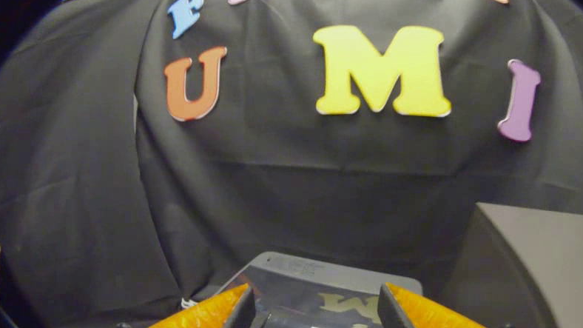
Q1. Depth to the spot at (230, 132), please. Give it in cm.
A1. Around 53 centimeters

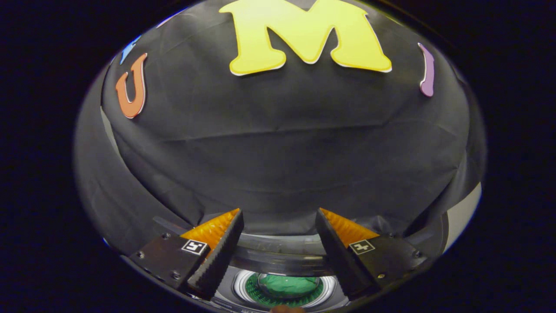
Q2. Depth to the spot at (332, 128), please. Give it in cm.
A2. Around 34 centimeters

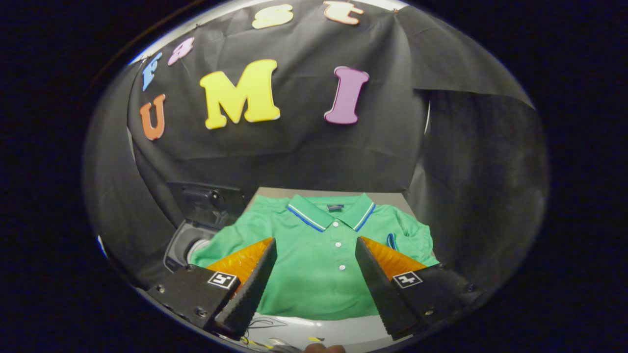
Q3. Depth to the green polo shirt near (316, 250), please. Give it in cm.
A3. Around 21 centimeters

